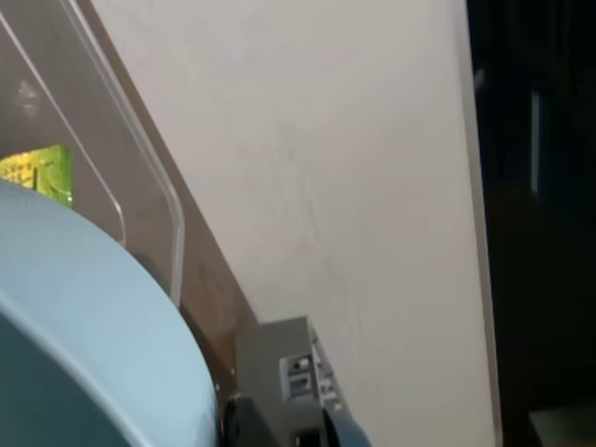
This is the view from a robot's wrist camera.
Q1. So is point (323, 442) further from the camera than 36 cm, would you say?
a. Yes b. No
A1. a. Yes

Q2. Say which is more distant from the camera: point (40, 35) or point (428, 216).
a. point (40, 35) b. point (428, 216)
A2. b. point (428, 216)

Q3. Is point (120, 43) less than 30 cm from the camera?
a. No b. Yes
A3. a. No

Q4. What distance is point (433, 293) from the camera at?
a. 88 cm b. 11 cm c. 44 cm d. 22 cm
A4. a. 88 cm

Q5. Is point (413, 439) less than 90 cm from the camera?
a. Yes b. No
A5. b. No

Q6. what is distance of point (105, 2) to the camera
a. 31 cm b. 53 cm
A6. b. 53 cm

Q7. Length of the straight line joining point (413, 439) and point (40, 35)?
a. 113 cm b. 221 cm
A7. a. 113 cm

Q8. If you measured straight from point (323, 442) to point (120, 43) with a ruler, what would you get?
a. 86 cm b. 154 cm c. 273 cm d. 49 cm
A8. d. 49 cm

